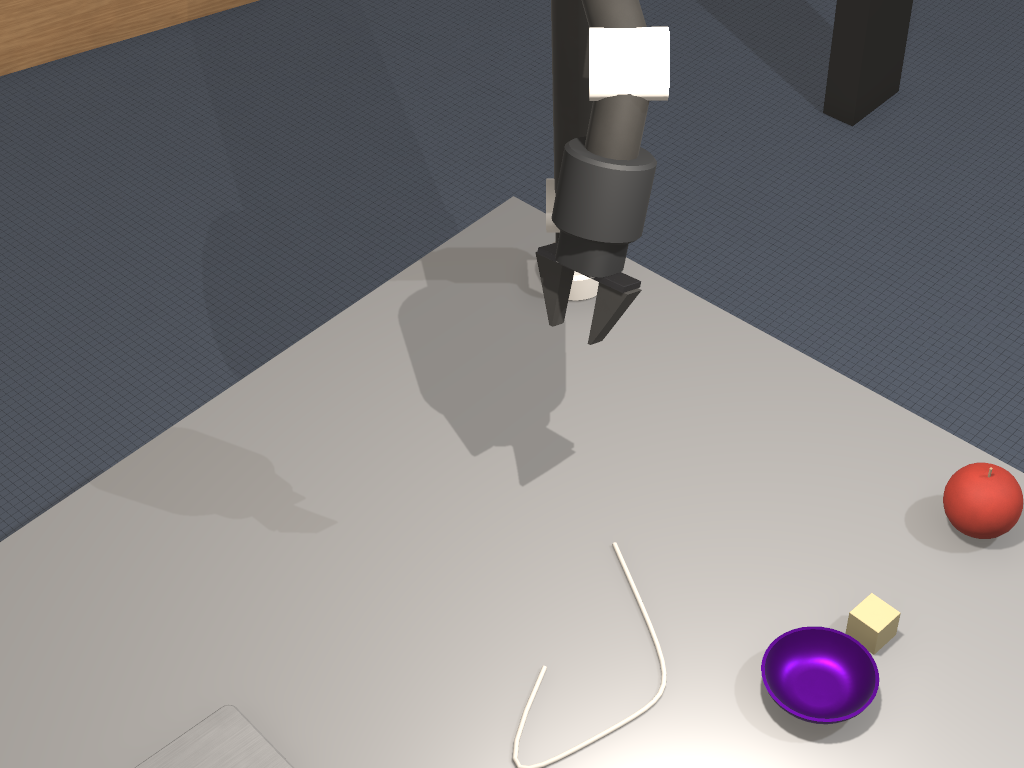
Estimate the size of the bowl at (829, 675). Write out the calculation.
Actual span ≈ 9.6 cm
Opposite edges: (761, 675), (878, 675)
Apparent span = 878 − 761 = 117 px
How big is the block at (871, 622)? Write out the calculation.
Actual span ≈ 4.0 cm
Opposite edges: (854, 609), (891, 637)
Apparent span = √((891 − 854)² + (637 − 609)²) = 46 px
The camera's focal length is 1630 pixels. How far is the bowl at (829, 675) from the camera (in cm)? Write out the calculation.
Depth = focal length × actual span / apparent span = 1630 × 9.6 / 117 = 133.7 cm
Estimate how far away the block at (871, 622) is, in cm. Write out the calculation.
Depth = focal length × actual span / apparent span = 1630 × 4.0 / 46 = 141.7 cm
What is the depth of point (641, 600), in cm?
143.6
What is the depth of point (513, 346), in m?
1.686
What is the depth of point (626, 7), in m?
1.245
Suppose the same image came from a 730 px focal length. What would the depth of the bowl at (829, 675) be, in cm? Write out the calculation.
Depth = focal length × actual span / apparent span = 730 × 9.6 / 117 = 59.9 cm
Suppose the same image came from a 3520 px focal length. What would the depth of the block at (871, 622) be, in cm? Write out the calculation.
Depth = focal length × actual span / apparent span = 3520 × 4.0 / 46 = 306.1 cm
